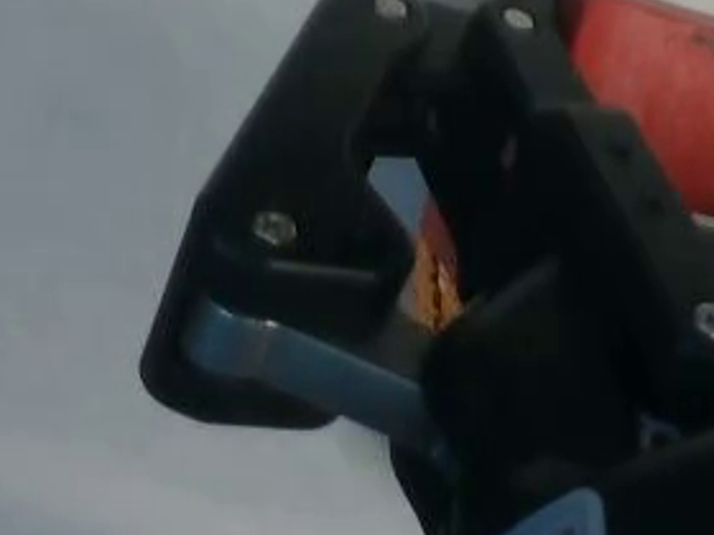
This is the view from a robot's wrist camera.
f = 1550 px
Q: what depth is the point at [67, 90] at
A: Estimated at 0.515 m.
Q: What's the distance to the cube near [712, 103] from the camera position?
A: Looks like 0.191 m.
Q: Estimate how far the cube near [712, 103] lies from the point at [85, 289] in the physical scene.
A: Roughly 0.408 m.
Q: 0.78 m: is the point at [72, 248] farther than that from the camera?
A: No
Q: Measure the point at [238, 490] to the point at [72, 248], straight line.
A: It's about 0.143 m.
Q: Check whether the distance from the camera to the point at [85, 289] exceeds 0.9 m.
A: No
Q: Depth to the point at [141, 439], please.
A: The depth is 0.625 m.
